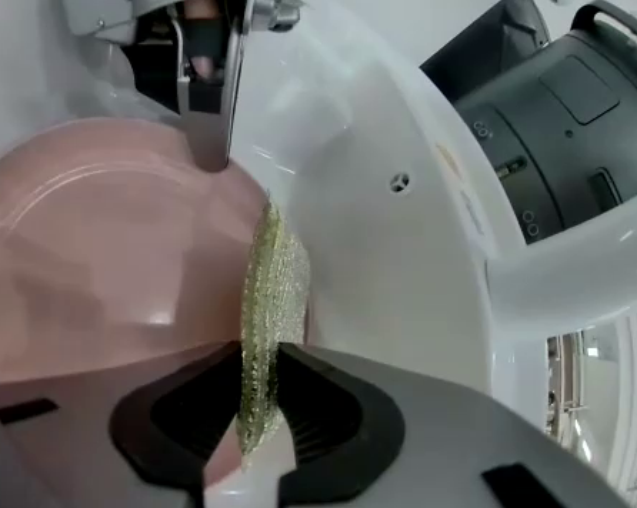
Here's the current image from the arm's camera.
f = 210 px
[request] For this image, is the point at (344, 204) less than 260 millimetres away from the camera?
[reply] Yes
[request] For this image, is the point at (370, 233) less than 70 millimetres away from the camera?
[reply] No
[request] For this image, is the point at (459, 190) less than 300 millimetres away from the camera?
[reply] Yes
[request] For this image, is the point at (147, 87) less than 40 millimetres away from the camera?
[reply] No
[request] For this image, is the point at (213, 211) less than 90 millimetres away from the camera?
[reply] No
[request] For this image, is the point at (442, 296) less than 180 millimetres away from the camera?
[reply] Yes
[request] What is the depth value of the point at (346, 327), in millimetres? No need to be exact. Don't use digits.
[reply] One hundred forty-eight millimetres
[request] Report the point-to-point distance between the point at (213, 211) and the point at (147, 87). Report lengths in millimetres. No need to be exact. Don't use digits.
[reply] One hundred thirteen millimetres
